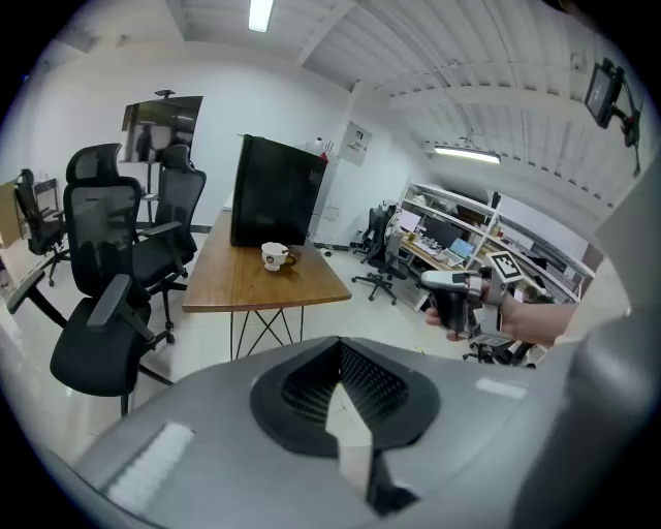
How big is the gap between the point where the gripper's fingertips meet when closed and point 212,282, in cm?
50.9

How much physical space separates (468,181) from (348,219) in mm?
3274

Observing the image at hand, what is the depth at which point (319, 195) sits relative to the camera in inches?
78.42

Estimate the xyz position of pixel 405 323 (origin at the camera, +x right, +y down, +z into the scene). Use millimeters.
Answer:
(869, 740, 1693)

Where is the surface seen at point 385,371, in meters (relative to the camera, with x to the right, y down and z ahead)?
(0.026, 0.054, 0.066)

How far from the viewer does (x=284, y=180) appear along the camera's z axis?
0.614m

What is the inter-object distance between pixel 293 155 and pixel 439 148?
119.24 inches

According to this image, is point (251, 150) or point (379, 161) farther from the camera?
point (379, 161)

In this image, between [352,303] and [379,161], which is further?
[379,161]

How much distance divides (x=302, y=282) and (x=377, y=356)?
54.4 cm

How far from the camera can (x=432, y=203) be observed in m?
3.324

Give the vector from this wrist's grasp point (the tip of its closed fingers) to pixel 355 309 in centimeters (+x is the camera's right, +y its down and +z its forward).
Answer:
(25.0, 47.4, 156.9)

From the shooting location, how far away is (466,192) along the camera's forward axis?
10.925 feet

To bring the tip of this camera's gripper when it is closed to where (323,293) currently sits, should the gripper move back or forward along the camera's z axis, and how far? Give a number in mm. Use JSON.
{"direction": "forward", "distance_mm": 476}

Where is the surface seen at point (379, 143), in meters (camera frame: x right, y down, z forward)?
(0.827, -2.102, 2.295)

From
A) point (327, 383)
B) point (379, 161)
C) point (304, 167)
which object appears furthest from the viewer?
point (379, 161)

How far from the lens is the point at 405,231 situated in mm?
2892

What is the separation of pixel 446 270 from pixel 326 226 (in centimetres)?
193.5

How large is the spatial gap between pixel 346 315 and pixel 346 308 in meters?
0.110

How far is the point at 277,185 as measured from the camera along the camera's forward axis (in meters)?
0.612

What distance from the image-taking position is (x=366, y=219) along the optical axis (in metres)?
3.031

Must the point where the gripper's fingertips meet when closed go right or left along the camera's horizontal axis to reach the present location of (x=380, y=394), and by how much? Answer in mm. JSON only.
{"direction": "right", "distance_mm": 18}

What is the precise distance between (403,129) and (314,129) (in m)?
1.892

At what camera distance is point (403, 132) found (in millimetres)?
2400

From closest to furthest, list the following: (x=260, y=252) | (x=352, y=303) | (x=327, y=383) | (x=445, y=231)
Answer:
(x=327, y=383) < (x=260, y=252) < (x=352, y=303) < (x=445, y=231)

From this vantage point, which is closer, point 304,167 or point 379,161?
point 304,167

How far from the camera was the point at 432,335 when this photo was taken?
5.350 feet
